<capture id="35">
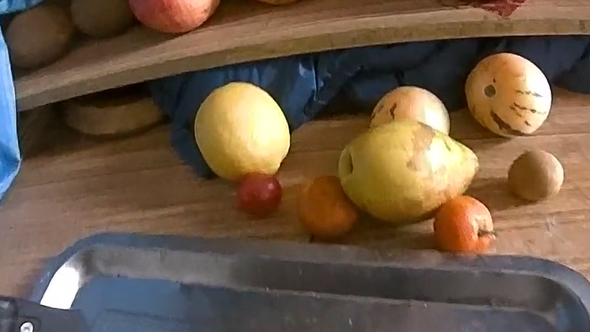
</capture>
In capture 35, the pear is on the right.
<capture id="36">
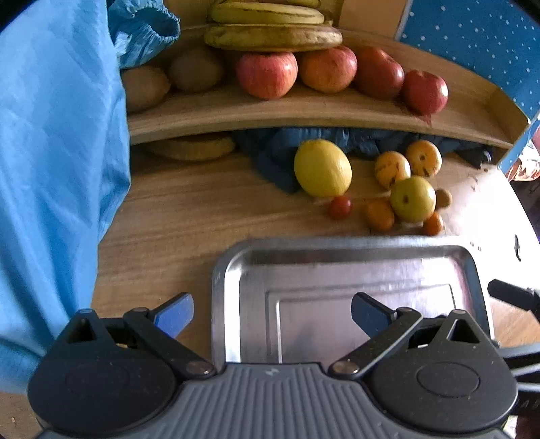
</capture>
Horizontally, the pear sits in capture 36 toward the right.
